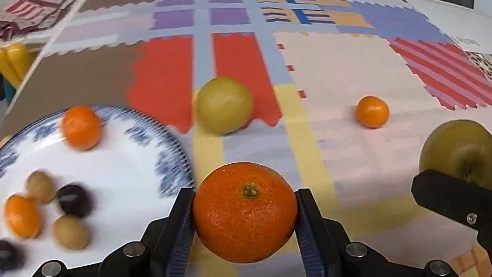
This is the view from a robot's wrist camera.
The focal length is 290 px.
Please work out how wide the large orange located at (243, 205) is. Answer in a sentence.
The span of the large orange located at (243, 205) from edge to edge is 3.8 cm.
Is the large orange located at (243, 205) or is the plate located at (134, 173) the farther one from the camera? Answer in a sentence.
Ranking the large orange located at (243, 205) and the plate located at (134, 173) by depth, the farther comes out as the plate.
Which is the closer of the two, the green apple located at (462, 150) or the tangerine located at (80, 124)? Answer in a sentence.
Comparing the green apple located at (462, 150) with the tangerine located at (80, 124), the nearer to the camera is the green apple.
